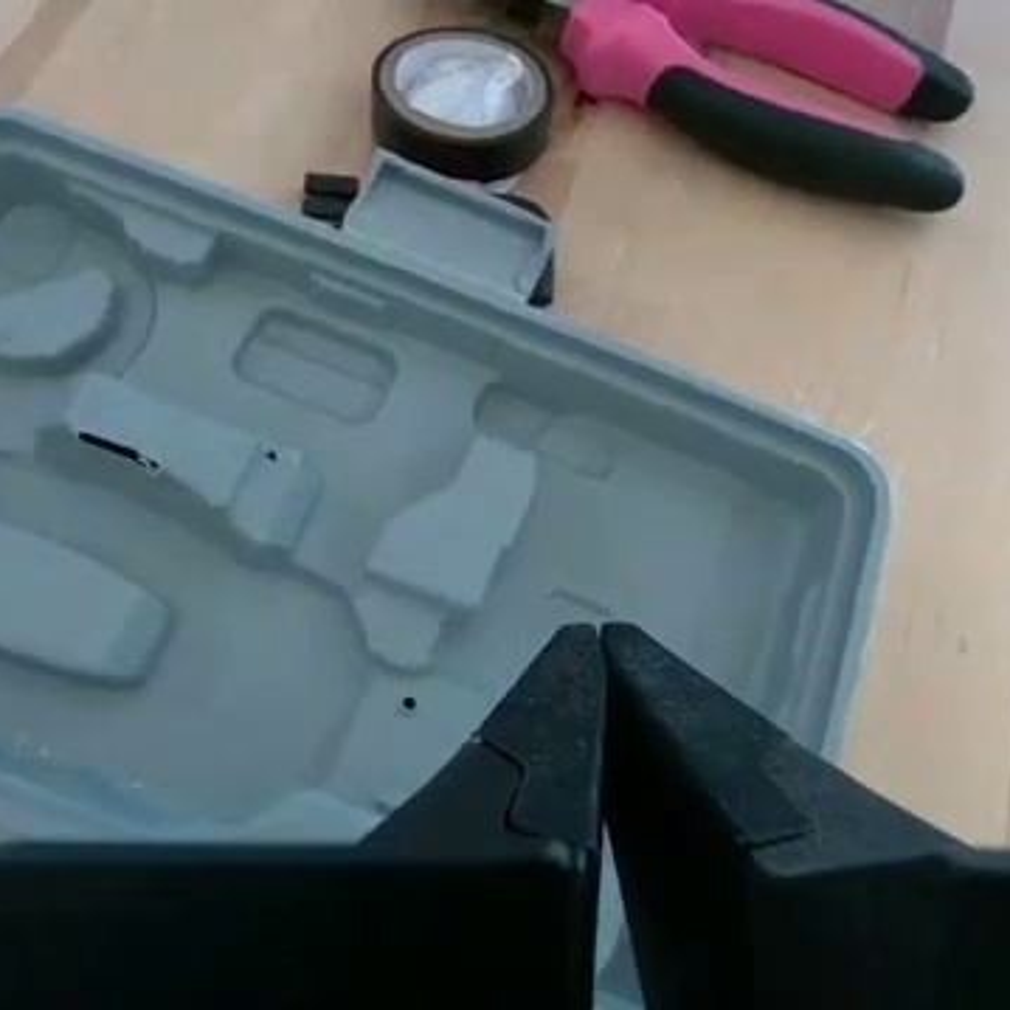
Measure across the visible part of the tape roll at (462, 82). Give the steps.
Actual span ≈ 4.4 cm
Edges: (372, 105), (552, 105)
Span in the image = 552 - 372 = 180 px
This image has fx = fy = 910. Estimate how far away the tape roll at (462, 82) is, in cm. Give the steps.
Distance = focal length × actual span / span in the image = 910 × 4.4 / 180 = 22.2 cm
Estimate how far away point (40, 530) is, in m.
0.177
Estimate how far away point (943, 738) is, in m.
0.191
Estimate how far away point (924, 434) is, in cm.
21.8
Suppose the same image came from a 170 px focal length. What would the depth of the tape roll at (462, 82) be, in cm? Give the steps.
Distance = focal length × actual span / span in the image = 170 × 4.4 / 180 = 4.2 cm
